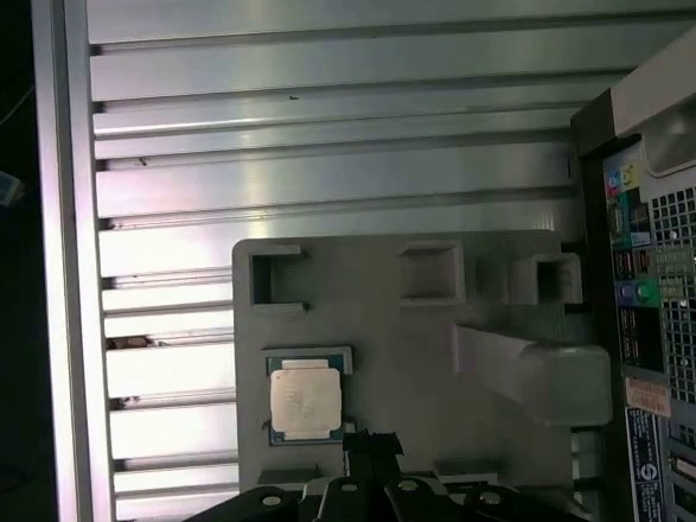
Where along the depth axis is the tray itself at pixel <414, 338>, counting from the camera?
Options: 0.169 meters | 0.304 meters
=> 0.304 meters
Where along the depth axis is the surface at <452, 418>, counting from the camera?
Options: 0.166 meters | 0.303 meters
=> 0.303 meters
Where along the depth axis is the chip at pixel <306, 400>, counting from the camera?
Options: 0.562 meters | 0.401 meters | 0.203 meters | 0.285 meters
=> 0.285 meters
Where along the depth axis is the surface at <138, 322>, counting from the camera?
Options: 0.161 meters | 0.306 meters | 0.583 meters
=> 0.306 meters
